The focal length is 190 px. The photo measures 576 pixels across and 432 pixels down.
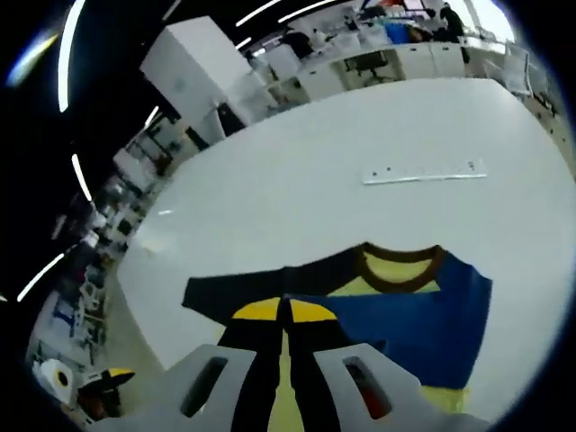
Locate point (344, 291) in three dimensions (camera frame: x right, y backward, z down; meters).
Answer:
(0.091, -0.265, 0.113)

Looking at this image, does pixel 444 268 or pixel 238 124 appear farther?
pixel 238 124

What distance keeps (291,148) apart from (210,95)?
2418 millimetres

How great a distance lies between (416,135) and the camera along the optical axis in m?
0.361

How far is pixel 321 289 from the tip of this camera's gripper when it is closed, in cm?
17.6

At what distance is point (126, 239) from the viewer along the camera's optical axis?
3.850 metres

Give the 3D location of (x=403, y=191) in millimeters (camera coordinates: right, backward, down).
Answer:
(224, -307, -47)

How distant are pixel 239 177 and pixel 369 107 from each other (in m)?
0.535

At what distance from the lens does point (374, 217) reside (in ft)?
1.027

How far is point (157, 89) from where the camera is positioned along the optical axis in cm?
215.6

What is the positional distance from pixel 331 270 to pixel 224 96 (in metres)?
2.702

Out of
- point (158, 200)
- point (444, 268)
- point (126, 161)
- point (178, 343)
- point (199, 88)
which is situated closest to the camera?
point (444, 268)

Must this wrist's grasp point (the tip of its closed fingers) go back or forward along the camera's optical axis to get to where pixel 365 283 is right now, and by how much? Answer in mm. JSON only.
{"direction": "forward", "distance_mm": 125}

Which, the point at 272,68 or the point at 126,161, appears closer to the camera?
the point at 272,68

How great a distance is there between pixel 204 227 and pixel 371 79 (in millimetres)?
3112

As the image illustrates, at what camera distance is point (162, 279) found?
56.9cm

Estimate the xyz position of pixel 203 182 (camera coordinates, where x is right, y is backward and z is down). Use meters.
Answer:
(-0.401, -0.886, -0.170)

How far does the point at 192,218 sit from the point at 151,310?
1.312 ft

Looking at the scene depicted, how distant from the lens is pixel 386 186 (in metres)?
0.335

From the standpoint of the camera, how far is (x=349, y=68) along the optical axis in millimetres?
2195

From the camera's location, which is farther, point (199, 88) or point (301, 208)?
point (199, 88)

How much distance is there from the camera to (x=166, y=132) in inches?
173.06

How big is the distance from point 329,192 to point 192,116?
3.126 meters

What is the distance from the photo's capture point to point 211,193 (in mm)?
744

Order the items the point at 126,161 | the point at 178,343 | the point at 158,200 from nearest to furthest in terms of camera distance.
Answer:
1. the point at 178,343
2. the point at 158,200
3. the point at 126,161

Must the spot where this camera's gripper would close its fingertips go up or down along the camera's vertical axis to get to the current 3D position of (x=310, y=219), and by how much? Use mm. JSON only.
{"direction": "up", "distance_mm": 50}

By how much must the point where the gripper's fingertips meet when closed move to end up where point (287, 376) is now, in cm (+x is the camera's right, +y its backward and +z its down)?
(-0.6, -8.7, 18.8)
